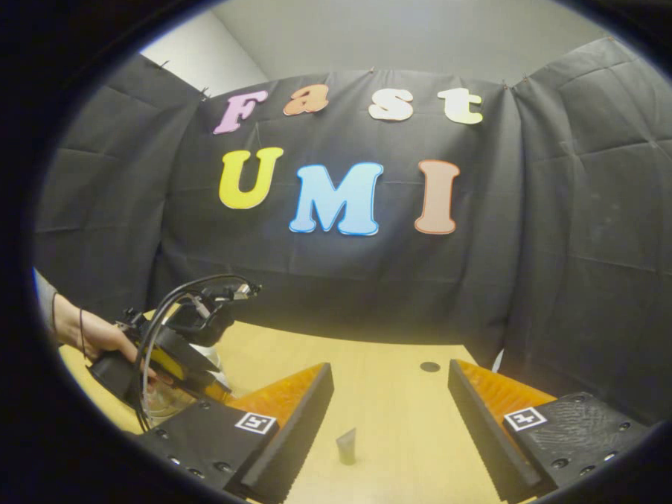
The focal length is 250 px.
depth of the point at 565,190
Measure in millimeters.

521 millimeters

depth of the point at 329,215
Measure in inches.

35.3 inches

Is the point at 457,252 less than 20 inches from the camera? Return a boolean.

false

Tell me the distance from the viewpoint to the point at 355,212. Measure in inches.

34.5 inches

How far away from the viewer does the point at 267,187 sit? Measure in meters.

0.962 meters

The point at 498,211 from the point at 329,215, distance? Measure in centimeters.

62.6 centimeters

